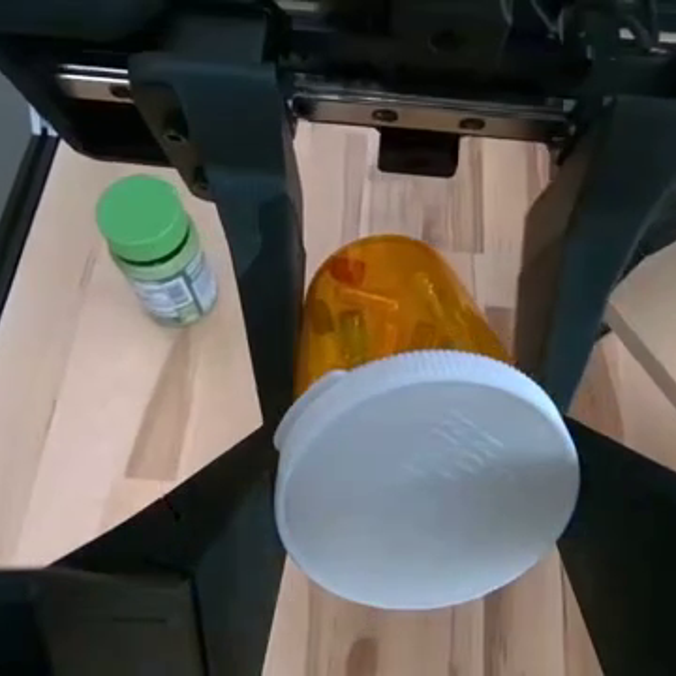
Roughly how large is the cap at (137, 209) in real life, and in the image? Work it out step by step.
Real span ≈ 4.7 cm
Endpoints: (122, 178), (160, 256)
Span in pixels = √((160 - 122)² + (256 - 178)²) = 87 px
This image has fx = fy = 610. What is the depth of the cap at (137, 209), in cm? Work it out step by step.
Depth = focal length · real span / span in pixels = 610 · 4.7 / 87 = 33.0 cm
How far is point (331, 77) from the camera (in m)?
0.121
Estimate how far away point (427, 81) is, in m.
0.125
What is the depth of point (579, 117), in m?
0.133
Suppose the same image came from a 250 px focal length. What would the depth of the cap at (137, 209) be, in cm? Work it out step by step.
Depth = focal length · real span / span in pixels = 250 · 4.7 / 87 = 13.5 cm
